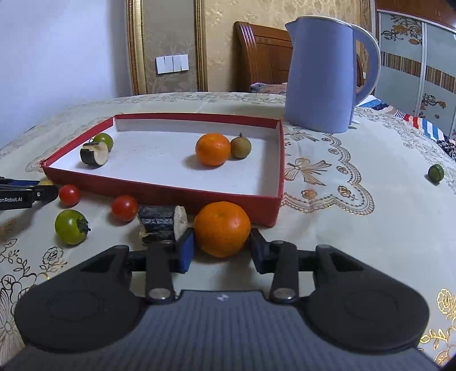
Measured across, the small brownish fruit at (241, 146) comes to 1.2 inches.
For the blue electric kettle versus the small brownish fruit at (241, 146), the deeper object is the blue electric kettle.
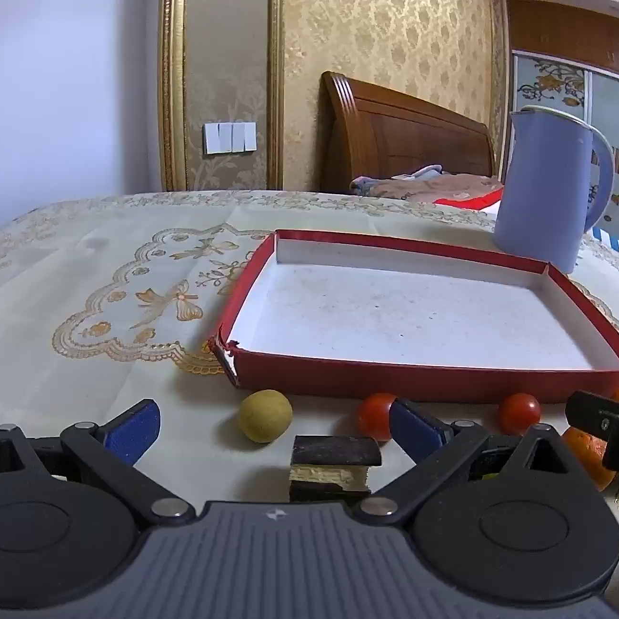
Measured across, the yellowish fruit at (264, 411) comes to 1.1 inches.
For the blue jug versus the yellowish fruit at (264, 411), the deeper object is the blue jug.
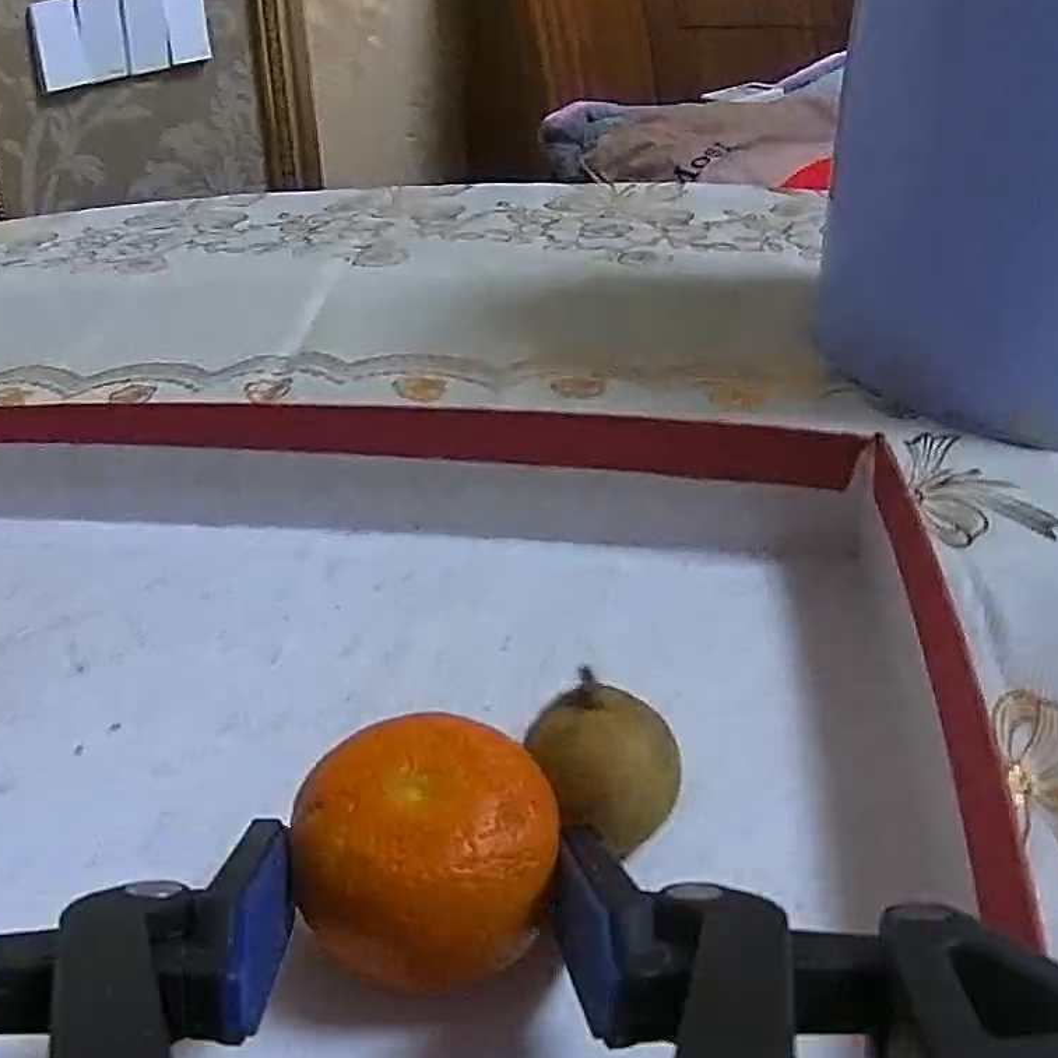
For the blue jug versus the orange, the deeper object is the blue jug.
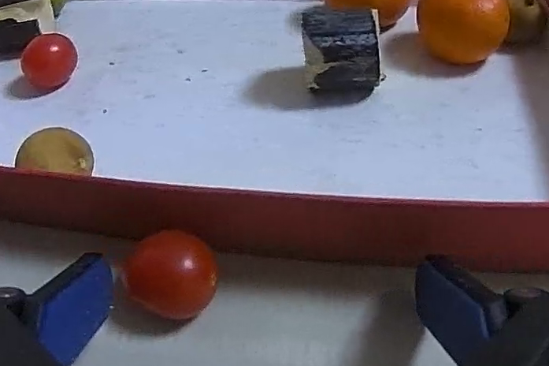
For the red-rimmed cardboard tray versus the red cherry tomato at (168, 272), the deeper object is the red-rimmed cardboard tray.
